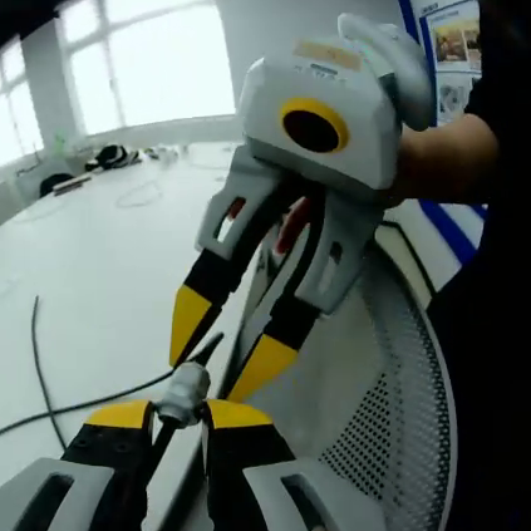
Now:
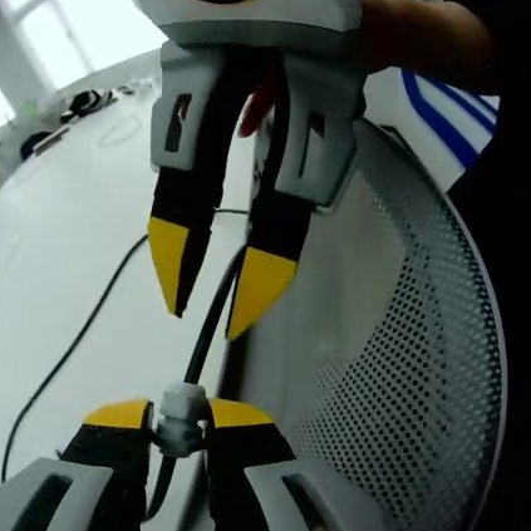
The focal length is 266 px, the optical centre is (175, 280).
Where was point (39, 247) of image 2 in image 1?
[41, 287]
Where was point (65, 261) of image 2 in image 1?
[64, 308]
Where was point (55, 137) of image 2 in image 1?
[77, 183]
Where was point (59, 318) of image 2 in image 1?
[48, 360]
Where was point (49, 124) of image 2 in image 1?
[73, 168]
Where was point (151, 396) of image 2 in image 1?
hidden
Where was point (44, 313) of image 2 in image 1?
[34, 351]
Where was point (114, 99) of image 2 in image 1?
[139, 160]
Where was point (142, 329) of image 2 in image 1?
[128, 390]
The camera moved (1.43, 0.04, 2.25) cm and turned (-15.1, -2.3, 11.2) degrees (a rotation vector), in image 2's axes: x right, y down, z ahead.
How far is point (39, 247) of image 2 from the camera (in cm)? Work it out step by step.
Same point in image 1: (41, 287)
Lens distortion: too large to triangulate
Estimated depth ~ 55.6 cm
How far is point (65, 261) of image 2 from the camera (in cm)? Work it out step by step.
Same point in image 1: (64, 308)
Lens distortion: too large to triangulate
Estimated depth ~ 48.8 cm
